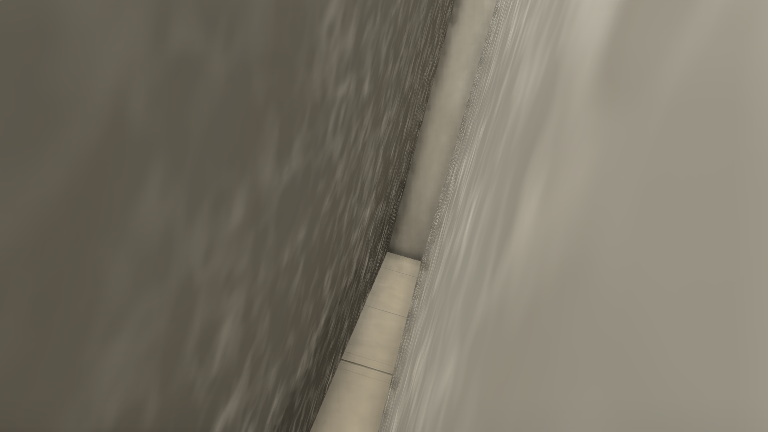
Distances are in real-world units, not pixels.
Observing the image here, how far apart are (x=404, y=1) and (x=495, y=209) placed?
578 millimetres

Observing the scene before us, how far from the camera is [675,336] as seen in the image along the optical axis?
51 millimetres

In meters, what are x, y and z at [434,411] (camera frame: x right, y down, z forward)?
(0.019, 0.073, 0.227)

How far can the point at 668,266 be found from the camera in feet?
0.183

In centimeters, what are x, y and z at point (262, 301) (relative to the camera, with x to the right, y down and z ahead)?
(-8.8, 6.2, 43.9)

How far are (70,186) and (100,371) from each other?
3.24 inches

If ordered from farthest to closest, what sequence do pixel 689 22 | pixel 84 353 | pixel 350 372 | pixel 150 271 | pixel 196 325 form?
pixel 350 372 → pixel 196 325 → pixel 150 271 → pixel 84 353 → pixel 689 22

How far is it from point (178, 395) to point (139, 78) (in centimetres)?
18.5

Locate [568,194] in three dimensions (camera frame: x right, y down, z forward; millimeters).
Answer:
(32, -4, 106)

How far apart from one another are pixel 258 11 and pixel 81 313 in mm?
150

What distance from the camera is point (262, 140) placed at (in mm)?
330

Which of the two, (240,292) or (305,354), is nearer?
(240,292)

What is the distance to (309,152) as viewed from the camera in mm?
453

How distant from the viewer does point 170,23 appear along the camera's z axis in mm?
198

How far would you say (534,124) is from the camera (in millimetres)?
176

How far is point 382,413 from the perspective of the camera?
47.69 inches

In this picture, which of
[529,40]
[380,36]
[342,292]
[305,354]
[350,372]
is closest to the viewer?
[529,40]

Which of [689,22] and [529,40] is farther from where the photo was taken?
[529,40]

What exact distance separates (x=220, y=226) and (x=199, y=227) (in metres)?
0.028

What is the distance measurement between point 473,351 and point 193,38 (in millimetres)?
145

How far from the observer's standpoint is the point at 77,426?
0.698 feet

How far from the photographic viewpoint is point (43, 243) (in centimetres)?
16.4

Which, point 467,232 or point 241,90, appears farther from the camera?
point 467,232
